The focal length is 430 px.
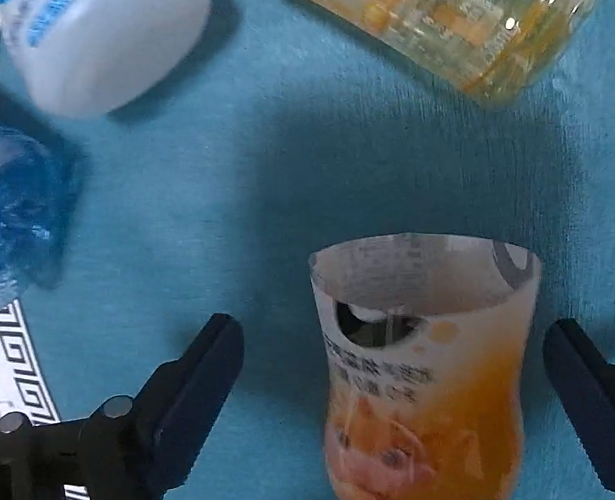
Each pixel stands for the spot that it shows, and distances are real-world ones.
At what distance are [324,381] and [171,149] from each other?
0.317ft

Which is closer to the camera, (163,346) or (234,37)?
(234,37)

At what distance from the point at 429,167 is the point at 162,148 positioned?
0.09 meters

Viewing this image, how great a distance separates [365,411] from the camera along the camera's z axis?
0.09 meters

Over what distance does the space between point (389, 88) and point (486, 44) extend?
5.0cm

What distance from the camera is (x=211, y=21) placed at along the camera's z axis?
12.7cm

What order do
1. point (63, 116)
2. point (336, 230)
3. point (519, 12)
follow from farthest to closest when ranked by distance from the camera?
point (336, 230) → point (63, 116) → point (519, 12)

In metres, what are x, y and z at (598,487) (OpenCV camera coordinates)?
(0.132, 0.123, 0.147)

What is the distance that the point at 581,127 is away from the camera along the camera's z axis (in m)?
0.12

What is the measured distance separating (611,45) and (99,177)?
19.4 cm

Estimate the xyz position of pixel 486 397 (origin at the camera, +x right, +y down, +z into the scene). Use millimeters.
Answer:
(37, 33, 82)

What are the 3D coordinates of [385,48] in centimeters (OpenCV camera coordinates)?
(2.3, -6.4, 12.3)

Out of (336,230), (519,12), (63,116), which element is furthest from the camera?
(336,230)

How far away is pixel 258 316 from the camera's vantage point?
14.7 cm

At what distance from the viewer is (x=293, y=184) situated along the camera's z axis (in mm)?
135

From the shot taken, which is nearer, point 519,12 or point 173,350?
point 519,12

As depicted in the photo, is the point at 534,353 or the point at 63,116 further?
the point at 534,353

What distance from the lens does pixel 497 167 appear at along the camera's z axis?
0.13 m

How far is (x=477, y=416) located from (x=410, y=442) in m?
0.02

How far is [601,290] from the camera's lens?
0.424ft

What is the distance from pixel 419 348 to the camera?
0.253ft

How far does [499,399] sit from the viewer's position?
8.5 centimetres
